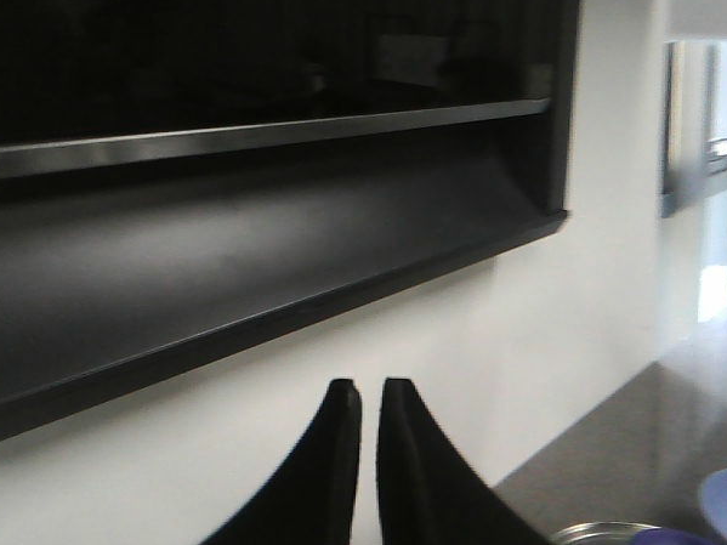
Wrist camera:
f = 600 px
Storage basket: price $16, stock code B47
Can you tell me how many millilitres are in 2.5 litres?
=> There are 2,500 millilitres in 2.5 litres.
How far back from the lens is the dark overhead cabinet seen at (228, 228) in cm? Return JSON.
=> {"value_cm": 35.4}
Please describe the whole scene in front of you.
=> A long, dark shelf or cabinet unit is mounted on a pale wall, and the two dark fingers of my gripper reach up from the bottom of the view. At the lower right there is a grey surface, with a shiny round rim and some blue items partly in view. The right side of the scene is brighter and blurry.
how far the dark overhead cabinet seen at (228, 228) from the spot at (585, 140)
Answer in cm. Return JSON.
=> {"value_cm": 48.9}
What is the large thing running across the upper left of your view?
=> A dark shelf or cabinet unit
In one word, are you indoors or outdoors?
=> Indoors
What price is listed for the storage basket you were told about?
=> The storage basket is listed at $16.
